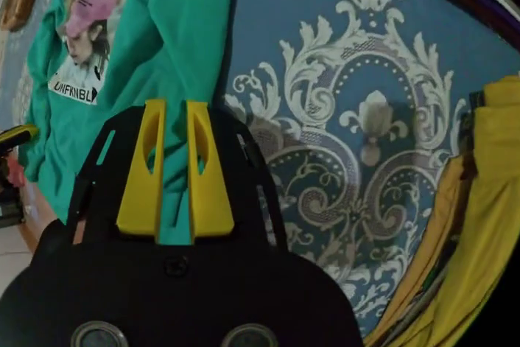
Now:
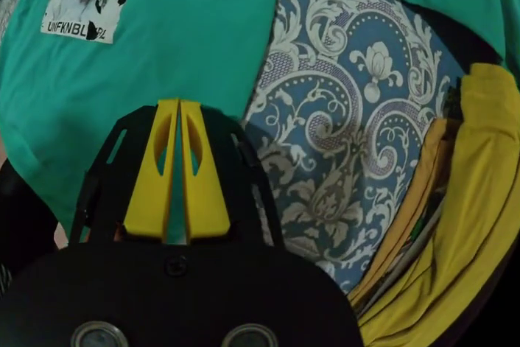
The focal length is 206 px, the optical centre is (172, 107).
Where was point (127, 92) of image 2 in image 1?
hidden
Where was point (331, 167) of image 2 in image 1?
[330, 238]
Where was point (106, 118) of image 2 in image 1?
hidden
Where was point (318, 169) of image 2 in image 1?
[316, 242]
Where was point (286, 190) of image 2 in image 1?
hidden
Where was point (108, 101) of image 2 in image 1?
hidden
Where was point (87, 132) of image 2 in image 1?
hidden
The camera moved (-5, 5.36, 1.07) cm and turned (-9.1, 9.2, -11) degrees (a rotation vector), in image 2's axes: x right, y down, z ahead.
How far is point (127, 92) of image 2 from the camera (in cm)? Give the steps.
Match in image 1: hidden, so can't triangulate
Depth by eye: about 22.3 cm
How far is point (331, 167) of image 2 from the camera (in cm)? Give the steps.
Match in image 1: (330, 238)
Lens distortion: too large to triangulate
Depth by eye: about 14.0 cm
